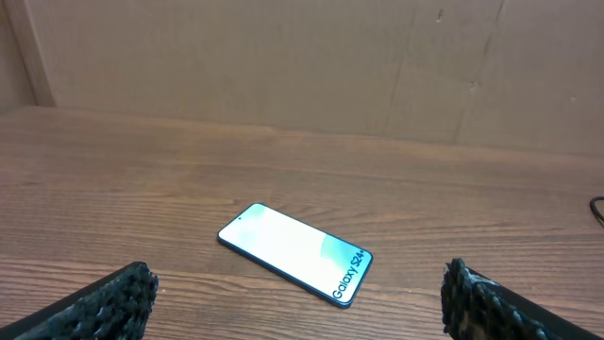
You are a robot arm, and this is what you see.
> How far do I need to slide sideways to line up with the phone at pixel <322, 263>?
That's 20 mm right.
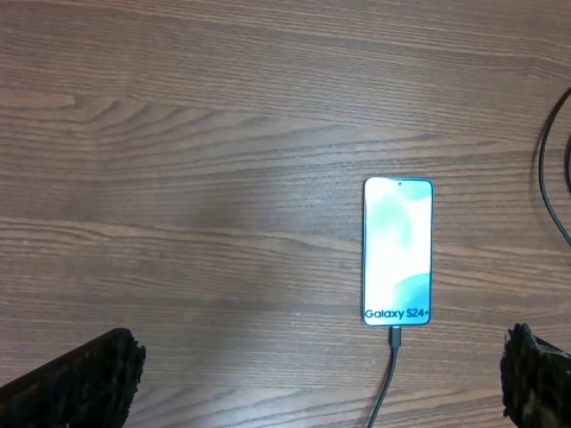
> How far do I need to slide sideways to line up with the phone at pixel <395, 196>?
That's 73 mm right.
